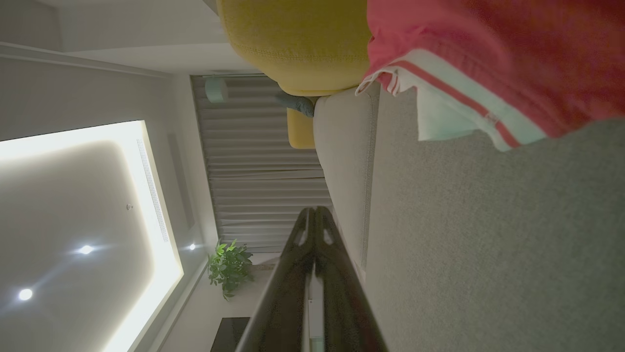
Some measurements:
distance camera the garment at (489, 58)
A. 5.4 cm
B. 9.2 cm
B. 9.2 cm
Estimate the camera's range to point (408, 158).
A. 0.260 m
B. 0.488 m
A. 0.260 m
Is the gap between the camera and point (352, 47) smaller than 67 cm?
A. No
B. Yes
B. Yes
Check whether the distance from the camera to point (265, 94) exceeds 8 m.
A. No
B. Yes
A. No
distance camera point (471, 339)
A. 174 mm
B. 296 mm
A. 174 mm
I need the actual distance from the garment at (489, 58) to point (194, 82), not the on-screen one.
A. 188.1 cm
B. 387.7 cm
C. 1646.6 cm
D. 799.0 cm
B. 387.7 cm
